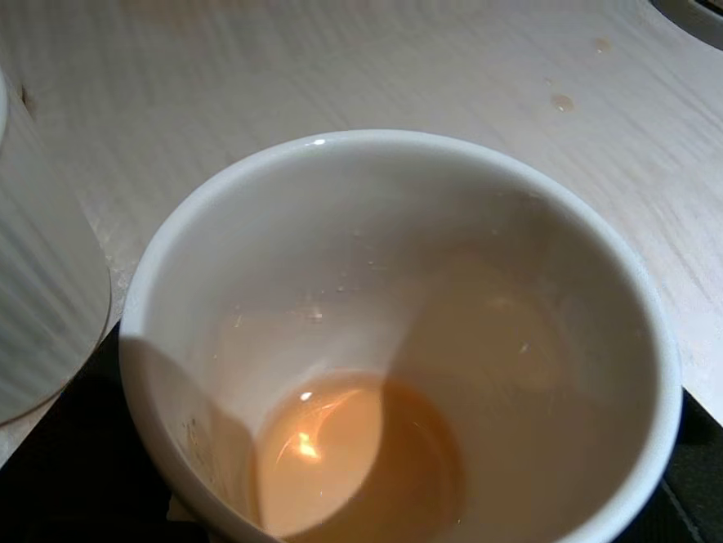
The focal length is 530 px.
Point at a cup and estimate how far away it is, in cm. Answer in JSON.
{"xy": [377, 252], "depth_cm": 13.4}
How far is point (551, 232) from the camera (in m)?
0.108
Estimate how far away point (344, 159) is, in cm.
11.2
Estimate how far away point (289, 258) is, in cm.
12.9
